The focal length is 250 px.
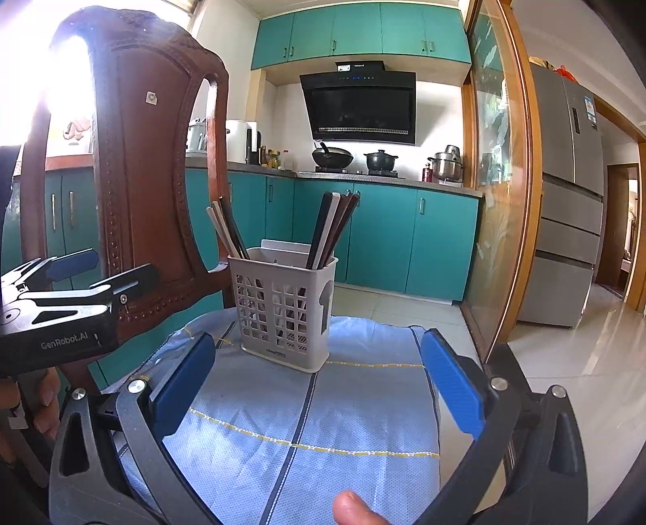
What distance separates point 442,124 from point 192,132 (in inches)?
71.26

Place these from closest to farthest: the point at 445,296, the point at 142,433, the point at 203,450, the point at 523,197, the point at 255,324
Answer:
1. the point at 142,433
2. the point at 203,450
3. the point at 255,324
4. the point at 523,197
5. the point at 445,296

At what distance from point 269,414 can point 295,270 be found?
0.177m

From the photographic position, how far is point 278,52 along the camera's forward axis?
1.495m

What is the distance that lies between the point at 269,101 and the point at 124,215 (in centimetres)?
209.9

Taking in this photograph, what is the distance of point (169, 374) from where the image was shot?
67mm

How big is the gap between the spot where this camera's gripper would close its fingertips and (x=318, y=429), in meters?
0.179

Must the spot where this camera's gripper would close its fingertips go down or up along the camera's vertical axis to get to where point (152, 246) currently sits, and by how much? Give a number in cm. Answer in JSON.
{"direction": "up", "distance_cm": 5.9}

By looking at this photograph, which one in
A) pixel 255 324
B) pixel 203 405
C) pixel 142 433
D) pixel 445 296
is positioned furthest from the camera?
pixel 445 296

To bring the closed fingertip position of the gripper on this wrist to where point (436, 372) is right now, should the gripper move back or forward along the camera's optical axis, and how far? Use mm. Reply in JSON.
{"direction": "back", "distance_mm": 39}

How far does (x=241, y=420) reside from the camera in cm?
23.2

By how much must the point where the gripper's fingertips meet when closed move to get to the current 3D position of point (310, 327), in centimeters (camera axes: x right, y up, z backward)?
(-1.4, -4.9, -17.9)

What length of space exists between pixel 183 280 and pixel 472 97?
2.139 meters

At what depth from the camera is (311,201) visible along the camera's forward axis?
1644 mm

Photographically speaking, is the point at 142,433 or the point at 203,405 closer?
the point at 142,433

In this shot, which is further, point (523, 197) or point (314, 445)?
point (523, 197)

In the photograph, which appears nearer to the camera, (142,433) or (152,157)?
(142,433)

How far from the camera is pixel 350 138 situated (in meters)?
1.830

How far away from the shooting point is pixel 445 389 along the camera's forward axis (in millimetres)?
82

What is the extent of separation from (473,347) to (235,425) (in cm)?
119.2

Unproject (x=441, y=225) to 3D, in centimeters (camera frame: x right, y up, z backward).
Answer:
(75.7, 21.5, -141.5)

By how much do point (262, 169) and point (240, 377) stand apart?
1.144m

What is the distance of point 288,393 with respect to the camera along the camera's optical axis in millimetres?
283

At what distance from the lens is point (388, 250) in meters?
1.551

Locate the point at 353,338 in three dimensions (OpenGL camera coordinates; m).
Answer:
(0.056, -0.133, -0.409)

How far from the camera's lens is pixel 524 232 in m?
0.756

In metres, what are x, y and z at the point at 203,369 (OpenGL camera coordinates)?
(-0.048, -0.044, -0.086)
